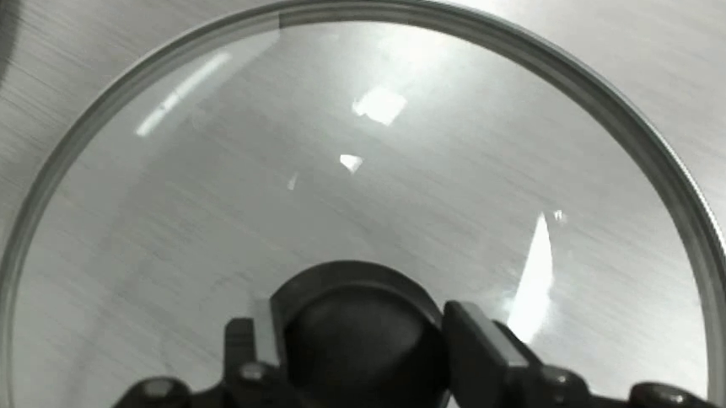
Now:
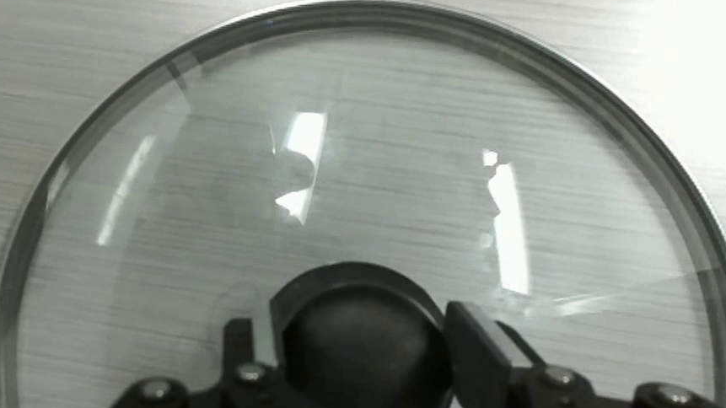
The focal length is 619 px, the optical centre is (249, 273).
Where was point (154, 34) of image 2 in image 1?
[348, 152]
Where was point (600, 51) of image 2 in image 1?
[650, 288]
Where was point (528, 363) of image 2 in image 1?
on the gripper
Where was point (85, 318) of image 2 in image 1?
[225, 321]
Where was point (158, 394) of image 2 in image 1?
on the gripper
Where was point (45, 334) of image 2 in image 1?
[194, 320]
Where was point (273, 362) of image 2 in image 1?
on the gripper
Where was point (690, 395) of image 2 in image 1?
on the gripper
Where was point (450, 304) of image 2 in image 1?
on the gripper
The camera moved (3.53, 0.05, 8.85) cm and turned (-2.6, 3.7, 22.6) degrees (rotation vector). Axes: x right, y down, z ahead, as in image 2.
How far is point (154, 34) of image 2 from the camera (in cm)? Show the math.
Same point in image 1: (348, 152)
Lens distortion: small
Without the rotation = (348, 152) rotated by (2.6, -3.7, -22.6) degrees = (250, 103)
Shift in x = 250 − 154 = 96 px
Pixels from centre = 250 − 249 = 1 px
Depth = (focal length × move right − pixels from centre × move ahead) / shift = (619 × 3.53 − 1 × 8.85) / 96 = (2185.07 − 8.85) / 96 = 2176.22 / 96 = 22.7 cm
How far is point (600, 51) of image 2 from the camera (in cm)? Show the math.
Same point in image 1: (650, 288)
Lens distortion: small
Without the rotation = (650, 288) rotated by (2.6, -3.7, -22.6) degrees = (569, 118)
Shift in y = 118 − 51 = 67 px
Pixels from centre = 118 − 273 = -155 px
Depth = (focal length × move down − pixels from centre × move ahead) / shift = (619 × 0.05 − (-155) × 8.85) / 67 = (30.95 − (-1371.75)) / 67 = 1402.7 / 67 = 20.9 cm
